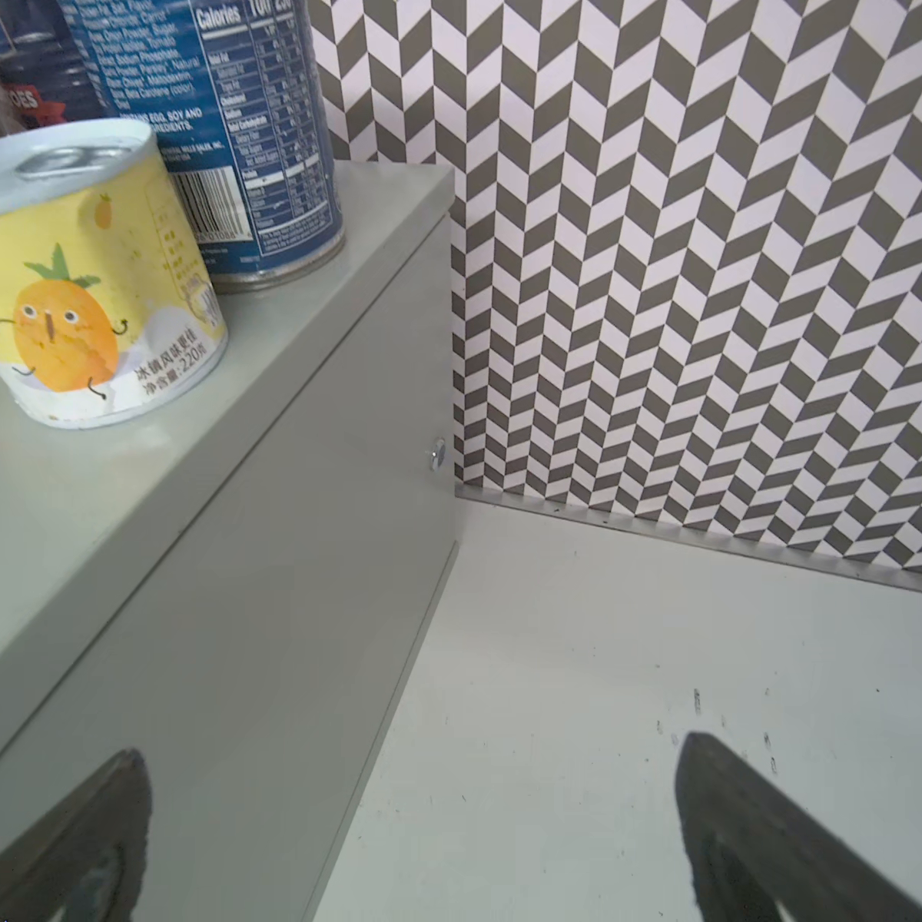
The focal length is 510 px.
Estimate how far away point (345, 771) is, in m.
0.359
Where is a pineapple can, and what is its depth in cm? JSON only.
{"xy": [44, 232], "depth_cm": 12.9}
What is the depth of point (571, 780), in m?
0.403
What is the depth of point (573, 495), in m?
0.599
